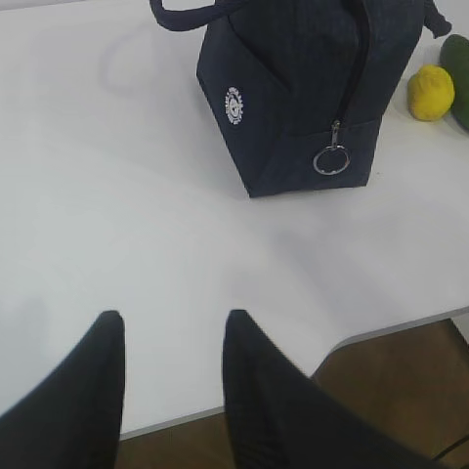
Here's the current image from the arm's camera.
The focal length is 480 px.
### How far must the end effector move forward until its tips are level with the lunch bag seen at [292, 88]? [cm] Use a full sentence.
The approach depth from the fingertips to the lunch bag seen at [292, 88] is about 25.7 cm.

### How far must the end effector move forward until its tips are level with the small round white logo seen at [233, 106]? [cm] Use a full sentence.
The approach depth from the fingertips to the small round white logo seen at [233, 106] is about 32.0 cm.

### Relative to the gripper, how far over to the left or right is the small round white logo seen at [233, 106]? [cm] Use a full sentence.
Laterally, the small round white logo seen at [233, 106] lies away from the gripper tips by 5.3 cm right.

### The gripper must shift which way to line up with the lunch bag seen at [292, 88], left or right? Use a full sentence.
To line up with the lunch bag seen at [292, 88], the gripper must shift right.

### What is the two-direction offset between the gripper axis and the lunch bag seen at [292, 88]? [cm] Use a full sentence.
The sideways and vertical offset from the gripper's axis to the lunch bag seen at [292, 88] is 8.7 cm right and 3.9 cm up.

